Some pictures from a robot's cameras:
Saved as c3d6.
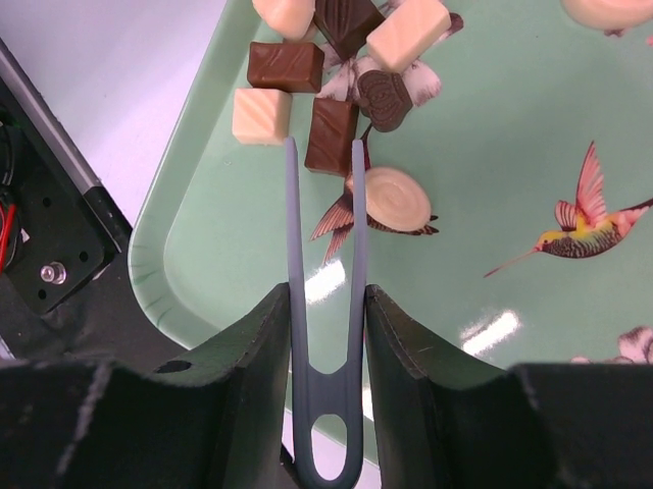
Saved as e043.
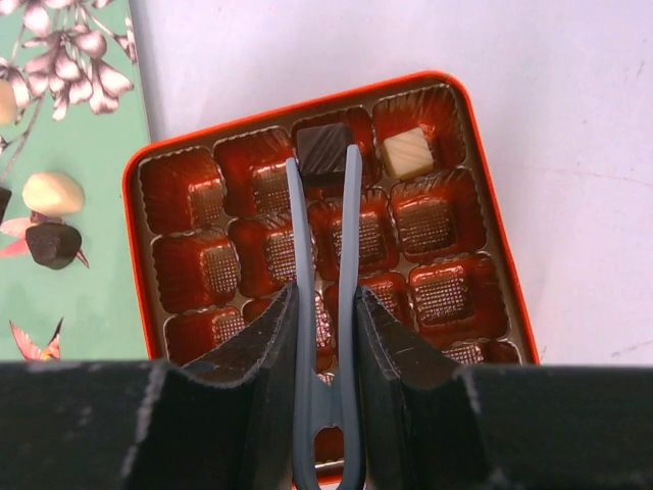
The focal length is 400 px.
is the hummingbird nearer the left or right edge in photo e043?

left

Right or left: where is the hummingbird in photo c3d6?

right

